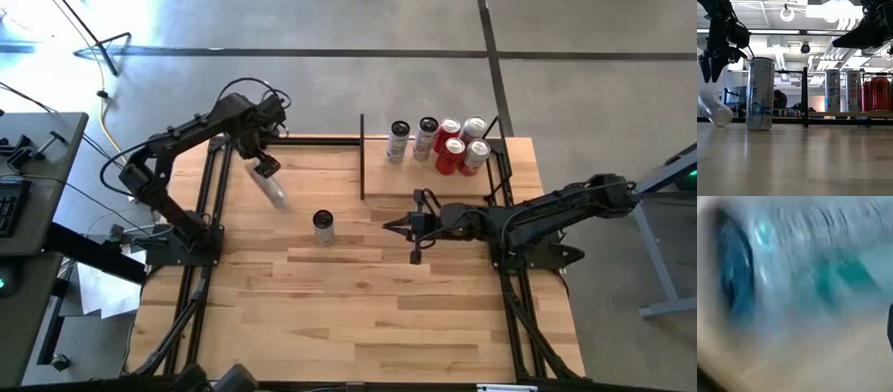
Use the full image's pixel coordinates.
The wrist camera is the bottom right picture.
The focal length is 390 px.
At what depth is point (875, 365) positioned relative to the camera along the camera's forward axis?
0.922 ft

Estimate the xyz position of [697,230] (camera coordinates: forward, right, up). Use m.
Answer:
(0.233, -0.060, 0.039)

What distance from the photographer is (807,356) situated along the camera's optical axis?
0.278m

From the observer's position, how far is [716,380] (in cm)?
28.8

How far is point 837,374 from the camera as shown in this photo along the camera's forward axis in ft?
0.935

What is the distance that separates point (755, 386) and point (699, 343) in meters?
0.053

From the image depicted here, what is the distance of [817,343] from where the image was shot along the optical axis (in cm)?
27.2

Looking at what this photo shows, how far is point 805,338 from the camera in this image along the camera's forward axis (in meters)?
0.270

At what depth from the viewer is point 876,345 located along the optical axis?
0.896 ft

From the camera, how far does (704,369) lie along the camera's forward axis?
11.17 inches

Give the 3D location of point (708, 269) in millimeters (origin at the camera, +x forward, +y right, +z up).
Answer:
(245, -55, 16)

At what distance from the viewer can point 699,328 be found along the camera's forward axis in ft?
0.875

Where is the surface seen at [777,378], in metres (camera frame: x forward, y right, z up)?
(0.287, -0.013, -0.059)
